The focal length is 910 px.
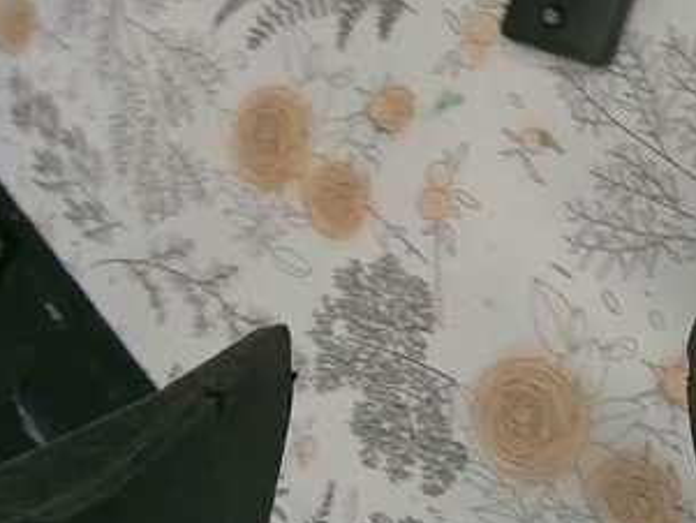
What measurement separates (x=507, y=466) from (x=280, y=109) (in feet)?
0.52

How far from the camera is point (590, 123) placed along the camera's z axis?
0.27 metres

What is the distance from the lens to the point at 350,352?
0.33 m

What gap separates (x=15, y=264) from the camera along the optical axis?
45.6 cm

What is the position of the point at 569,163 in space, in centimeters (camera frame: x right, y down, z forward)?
(6.9, -3.1, 27.6)

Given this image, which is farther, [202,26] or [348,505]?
[202,26]

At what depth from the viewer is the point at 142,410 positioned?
11.1 centimetres

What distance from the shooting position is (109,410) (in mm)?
410

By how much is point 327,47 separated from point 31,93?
17.6cm

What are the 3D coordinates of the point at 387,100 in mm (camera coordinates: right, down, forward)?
(14, -57, 320)

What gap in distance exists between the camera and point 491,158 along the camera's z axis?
11.56 inches

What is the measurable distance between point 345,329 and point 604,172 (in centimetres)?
11.1

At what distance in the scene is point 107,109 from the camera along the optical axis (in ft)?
1.35

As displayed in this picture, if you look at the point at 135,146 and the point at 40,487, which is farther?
the point at 135,146

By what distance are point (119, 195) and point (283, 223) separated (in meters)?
0.09

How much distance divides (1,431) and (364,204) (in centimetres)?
23.2

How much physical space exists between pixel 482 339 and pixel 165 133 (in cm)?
17.0

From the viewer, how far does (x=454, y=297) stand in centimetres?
30.2

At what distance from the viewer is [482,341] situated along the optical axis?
0.29 meters

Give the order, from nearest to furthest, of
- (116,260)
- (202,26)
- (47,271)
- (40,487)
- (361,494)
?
(40,487) < (361,494) < (202,26) < (116,260) < (47,271)

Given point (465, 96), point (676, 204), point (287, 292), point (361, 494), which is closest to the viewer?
point (676, 204)

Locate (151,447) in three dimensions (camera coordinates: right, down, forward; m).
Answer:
(-0.020, 0.019, 0.098)

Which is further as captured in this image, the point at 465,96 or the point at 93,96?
the point at 93,96
